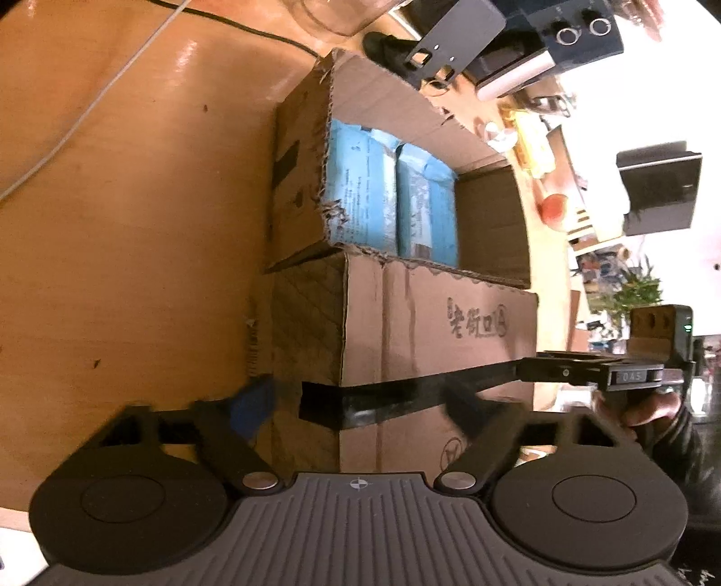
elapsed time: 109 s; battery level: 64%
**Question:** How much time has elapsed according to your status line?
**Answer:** The elapsed time is 109 s.

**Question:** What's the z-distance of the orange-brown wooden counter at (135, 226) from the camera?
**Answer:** From the look of it, the orange-brown wooden counter at (135, 226) is 15.2 centimetres from the camera.

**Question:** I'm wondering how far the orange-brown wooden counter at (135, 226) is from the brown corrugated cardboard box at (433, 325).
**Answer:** Taking depth into account, the brown corrugated cardboard box at (433, 325) and the orange-brown wooden counter at (135, 226) are 17.0 centimetres apart.

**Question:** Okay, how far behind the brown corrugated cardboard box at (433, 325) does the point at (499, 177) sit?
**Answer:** The front-to-back separation from the brown corrugated cardboard box at (433, 325) back to the point at (499, 177) is 14.2 centimetres.

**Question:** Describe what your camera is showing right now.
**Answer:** An open cardboard box holding blue-wrapped packages sits on a wooden surface, with black tape stretched from its side to another gripper held by a hand, and a cluttered room in the background.

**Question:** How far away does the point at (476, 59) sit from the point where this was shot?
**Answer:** The camera depth at the point at (476, 59) is 39.3 centimetres.

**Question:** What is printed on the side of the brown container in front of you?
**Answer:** It has dark Chinese characters and a circular mark printed on it.

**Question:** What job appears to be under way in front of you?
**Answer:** Black tape seems to be getting peeled off or stuck onto a cardboard box.

